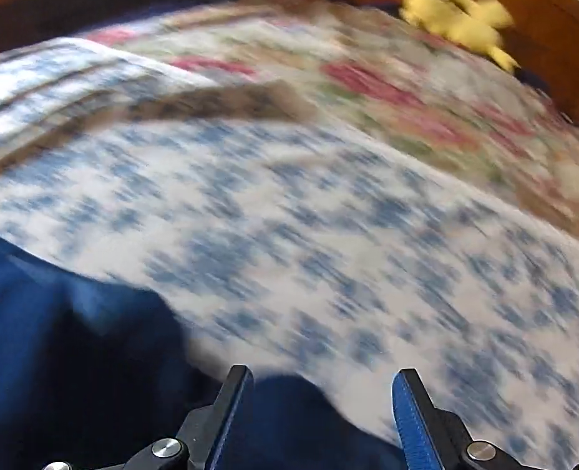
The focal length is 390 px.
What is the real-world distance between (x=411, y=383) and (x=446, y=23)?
1445 mm

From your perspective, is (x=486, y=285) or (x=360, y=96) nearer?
(x=486, y=285)

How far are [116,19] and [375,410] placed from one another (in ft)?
3.35

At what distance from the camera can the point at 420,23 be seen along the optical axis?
1.19 m

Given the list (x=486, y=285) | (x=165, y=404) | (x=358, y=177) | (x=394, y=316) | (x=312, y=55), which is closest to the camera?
(x=165, y=404)

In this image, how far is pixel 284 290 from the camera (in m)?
0.30

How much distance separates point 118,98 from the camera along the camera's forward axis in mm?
440

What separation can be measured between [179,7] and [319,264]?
37.79 inches

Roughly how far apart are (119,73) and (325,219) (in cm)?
42.8

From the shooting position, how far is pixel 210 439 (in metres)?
0.08

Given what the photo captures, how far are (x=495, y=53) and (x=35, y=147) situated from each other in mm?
1395

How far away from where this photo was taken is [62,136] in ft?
1.25

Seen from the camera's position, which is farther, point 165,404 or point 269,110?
point 269,110

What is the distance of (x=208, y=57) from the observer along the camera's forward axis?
65.9cm

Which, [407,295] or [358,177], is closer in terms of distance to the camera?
[407,295]

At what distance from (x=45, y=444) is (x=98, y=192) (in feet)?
0.79

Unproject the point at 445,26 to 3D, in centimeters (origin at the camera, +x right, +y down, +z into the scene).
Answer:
(54.0, -77.8, 116.8)

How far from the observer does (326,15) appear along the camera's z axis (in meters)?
1.14

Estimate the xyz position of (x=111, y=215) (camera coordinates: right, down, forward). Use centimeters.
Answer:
(-15.9, -2.1, 31.7)

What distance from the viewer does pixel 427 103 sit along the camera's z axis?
779mm

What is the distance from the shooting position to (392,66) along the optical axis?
3.120 ft

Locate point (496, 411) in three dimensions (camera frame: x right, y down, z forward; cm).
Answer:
(15.7, 13.3, 24.0)

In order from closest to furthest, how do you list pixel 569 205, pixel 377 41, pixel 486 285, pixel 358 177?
pixel 486 285
pixel 358 177
pixel 569 205
pixel 377 41
